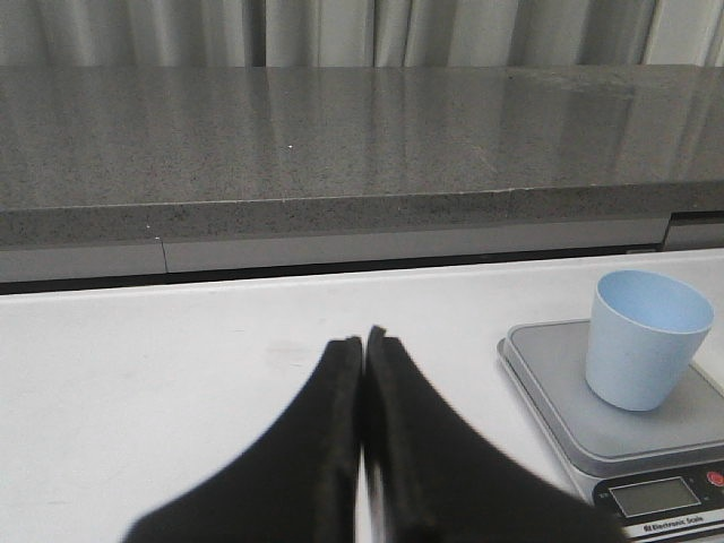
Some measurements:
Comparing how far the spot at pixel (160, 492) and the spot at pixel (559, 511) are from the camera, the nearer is the spot at pixel (559, 511).
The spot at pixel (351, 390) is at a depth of 9.8 centimetres.
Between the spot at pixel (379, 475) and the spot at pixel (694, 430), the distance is 38.9 centimetres.
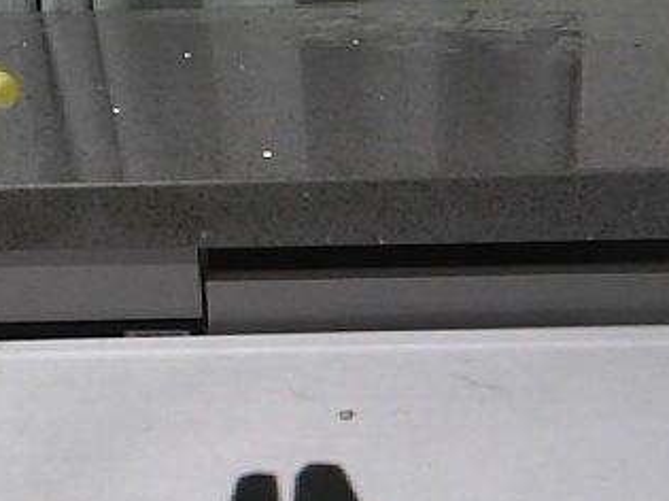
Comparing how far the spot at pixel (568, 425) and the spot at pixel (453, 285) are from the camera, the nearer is the spot at pixel (568, 425).
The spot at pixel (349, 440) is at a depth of 50.3 centimetres.
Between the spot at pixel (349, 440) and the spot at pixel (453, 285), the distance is 14.0 centimetres.
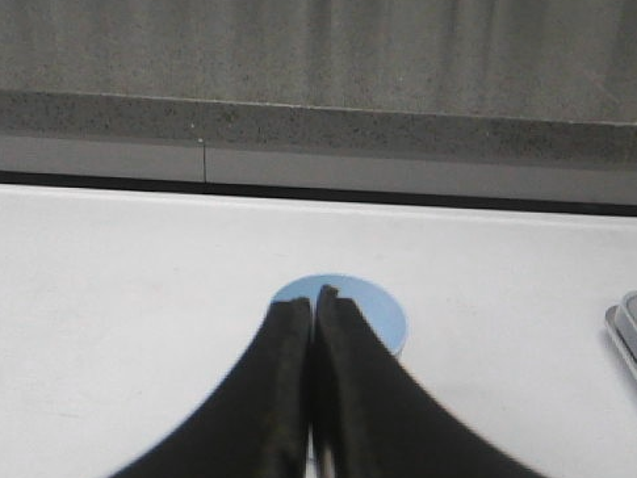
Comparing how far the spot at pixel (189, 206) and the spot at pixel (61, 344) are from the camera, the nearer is the spot at pixel (61, 344).
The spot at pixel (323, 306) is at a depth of 12.2 centimetres.
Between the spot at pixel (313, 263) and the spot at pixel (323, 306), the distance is 39.6 centimetres.
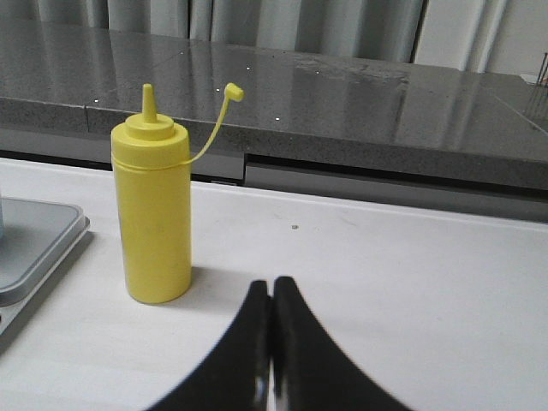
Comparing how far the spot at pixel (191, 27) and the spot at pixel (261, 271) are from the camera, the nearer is the spot at pixel (261, 271).
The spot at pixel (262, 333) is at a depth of 8.4 centimetres.
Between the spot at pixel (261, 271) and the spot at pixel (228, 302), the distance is 6.1 centimetres.
